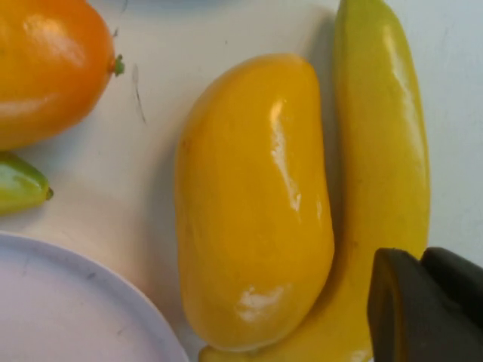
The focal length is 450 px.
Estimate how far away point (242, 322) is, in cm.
16.7
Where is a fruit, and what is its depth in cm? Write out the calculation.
Position in the image: (253, 228)
Opposite edges: (240, 65), (263, 344)
Size in pixels = √((263 − 240)² + (344 − 65)²) = 280 px
True size ≈ 10.7 cm
Depth = focal length × true size ÷ size in pixels = 450 × 10.7 ÷ 280 = 17.2 cm
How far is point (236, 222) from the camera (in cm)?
16.0
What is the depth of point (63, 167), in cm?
21.0
